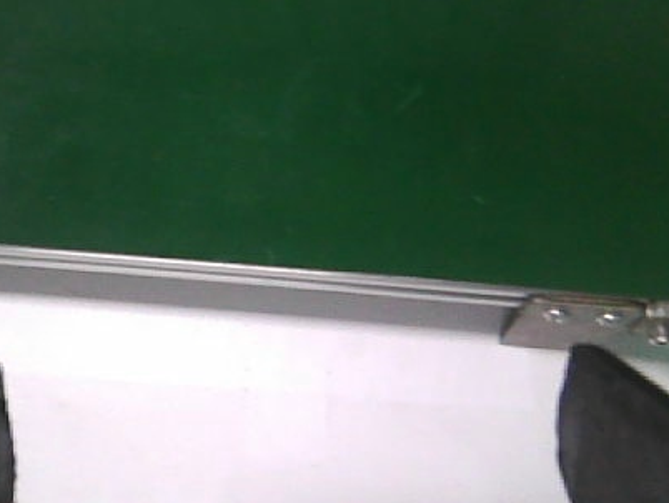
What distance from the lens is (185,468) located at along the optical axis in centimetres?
31.2

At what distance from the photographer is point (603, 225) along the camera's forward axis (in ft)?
0.853

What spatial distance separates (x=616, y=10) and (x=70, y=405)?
24.6cm

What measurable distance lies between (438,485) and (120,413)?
4.82 inches

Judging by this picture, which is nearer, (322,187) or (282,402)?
(322,187)

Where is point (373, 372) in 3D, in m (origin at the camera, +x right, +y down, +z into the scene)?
(0.015, 0.046, 0.322)

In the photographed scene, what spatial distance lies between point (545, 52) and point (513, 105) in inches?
0.89

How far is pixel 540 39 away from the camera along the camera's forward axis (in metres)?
0.278

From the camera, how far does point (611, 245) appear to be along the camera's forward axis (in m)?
0.258

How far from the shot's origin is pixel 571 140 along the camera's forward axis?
0.268 meters

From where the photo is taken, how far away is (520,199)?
0.263m

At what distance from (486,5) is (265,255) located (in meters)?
0.116

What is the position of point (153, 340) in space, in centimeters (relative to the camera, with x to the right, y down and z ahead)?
(-7.2, 3.5, 32.5)

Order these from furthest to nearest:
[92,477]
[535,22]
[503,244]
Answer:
[92,477], [535,22], [503,244]

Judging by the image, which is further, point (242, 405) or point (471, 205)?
point (242, 405)

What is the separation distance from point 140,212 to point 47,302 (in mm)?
91

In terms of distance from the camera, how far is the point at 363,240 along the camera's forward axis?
26.0 cm

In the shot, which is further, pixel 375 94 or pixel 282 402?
pixel 282 402

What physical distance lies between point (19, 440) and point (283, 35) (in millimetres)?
183

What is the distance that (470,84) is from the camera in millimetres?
274

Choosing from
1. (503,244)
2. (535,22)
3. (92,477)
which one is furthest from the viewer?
(92,477)

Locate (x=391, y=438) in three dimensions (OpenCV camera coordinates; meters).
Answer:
(0.021, 0.070, 0.316)

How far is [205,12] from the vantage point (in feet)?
0.930
